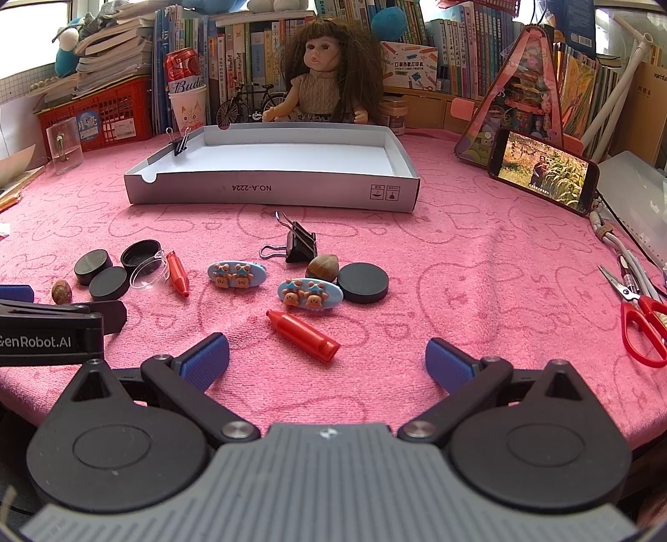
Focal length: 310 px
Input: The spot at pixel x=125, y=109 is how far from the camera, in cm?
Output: 51.9cm.
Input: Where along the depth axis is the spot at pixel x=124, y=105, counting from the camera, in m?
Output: 0.513m.
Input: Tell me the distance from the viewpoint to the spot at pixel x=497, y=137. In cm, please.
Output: 37.9cm.
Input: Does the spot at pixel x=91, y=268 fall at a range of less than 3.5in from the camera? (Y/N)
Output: N.
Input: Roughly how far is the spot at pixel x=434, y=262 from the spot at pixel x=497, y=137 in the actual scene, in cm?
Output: 29.0cm.
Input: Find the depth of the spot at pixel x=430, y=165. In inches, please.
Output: 16.2in.
